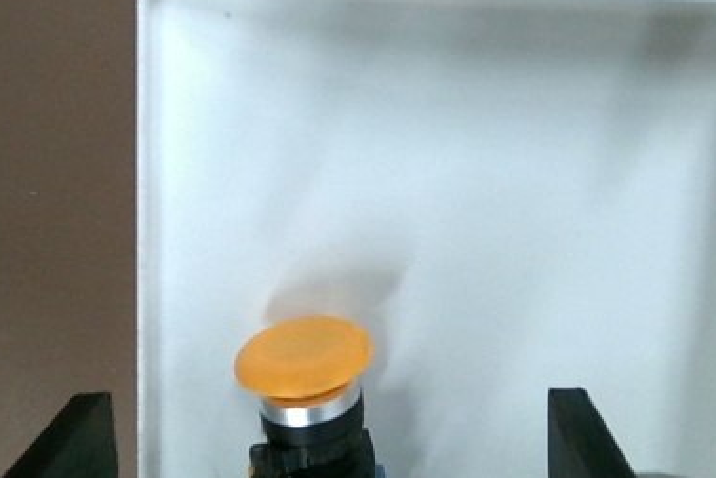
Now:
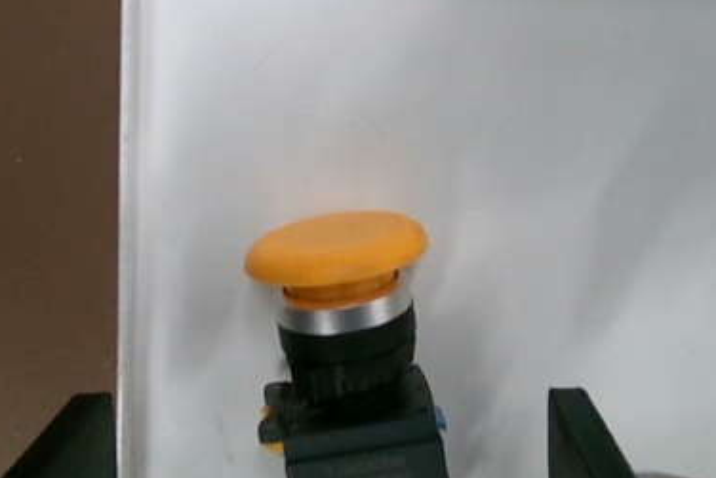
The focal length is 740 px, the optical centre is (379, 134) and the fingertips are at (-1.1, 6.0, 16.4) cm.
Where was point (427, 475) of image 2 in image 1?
out of view
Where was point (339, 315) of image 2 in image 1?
[305, 412]
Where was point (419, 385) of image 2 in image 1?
[366, 450]
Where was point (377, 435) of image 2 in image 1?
out of view
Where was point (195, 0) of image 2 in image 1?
[195, 157]
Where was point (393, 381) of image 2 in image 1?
[345, 456]
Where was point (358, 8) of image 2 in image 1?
[323, 160]
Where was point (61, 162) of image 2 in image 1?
[71, 195]
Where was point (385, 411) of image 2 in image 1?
[339, 476]
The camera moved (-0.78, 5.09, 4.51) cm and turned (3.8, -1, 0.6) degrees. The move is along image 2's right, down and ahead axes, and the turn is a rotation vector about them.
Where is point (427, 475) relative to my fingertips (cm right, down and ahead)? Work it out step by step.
In image 1: out of view, so can't triangulate
Depth by eye: about 14.8 cm
Right of the camera = (x - centre x) * depth / focal length = (427 - 379) * 14.8 / 740 = 1.0 cm
Down from the camera = (y - centre y) * depth / focal length = (475 - 134) * 14.8 / 740 = 6.8 cm
Offset = (right, down, depth) - fingertips = (1.0, 6.8, 14.8) - (-1.1, 6.0, 16.4) = (2.1, 0.8, -1.6) cm
Is that point where the fingertips would close? maybe
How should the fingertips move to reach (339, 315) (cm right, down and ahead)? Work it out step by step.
In image 1: (305, 412)
Lens distortion: small
Without the rotation = (305, 412) rotated by (-3.8, 1, -0.6) degrees = (319, 470)
Disparity in y = 470 - 315 = 155 px
Pixels from centre = 470 - 134 = 336 px
Depth = (focal length * move down - pixels from centre * move ahead) / disparity = (740 * 5.09 - 336 * 4.51) / 155 = (3766.6 - 1515.36) / 155 = 2251.24 / 155 = 14.5 cm
Right of the camera = (x - centre x) * depth / focal length = (339 - 379) * 14.5 / 740 = -0.8 cm
Down from the camera = (y - centre y) * depth / focal length = (315 - 134) * 14.5 / 740 = 3.5 cm
Offset = (right, down, depth) - fingertips = (-0.8, 3.5, 14.5) - (-1.1, 6.0, 16.4) = (0.3, -2.5, -1.9) cm
Is that point where the fingertips would close? no
